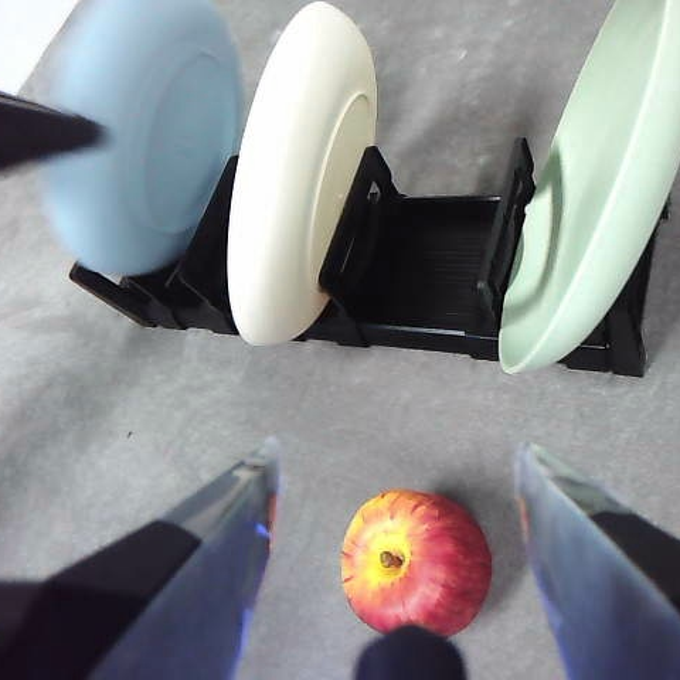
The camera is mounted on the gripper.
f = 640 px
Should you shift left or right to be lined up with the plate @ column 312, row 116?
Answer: Looks like left.
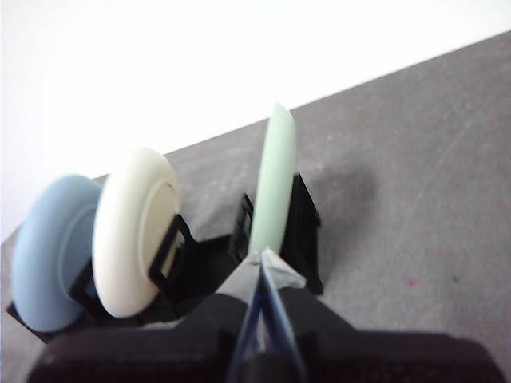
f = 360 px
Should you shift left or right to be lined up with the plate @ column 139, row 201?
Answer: Looks like left.
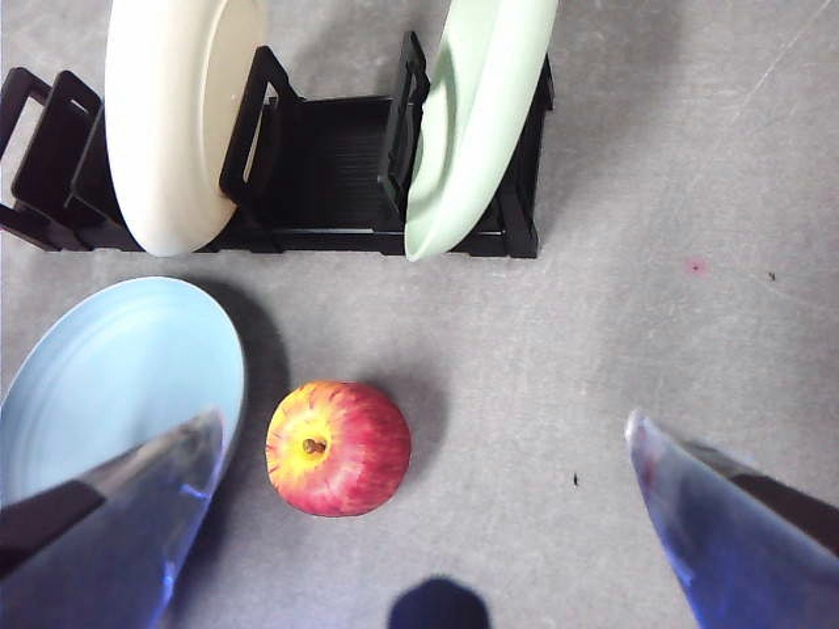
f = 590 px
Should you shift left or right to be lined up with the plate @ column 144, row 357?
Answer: Looks like left.
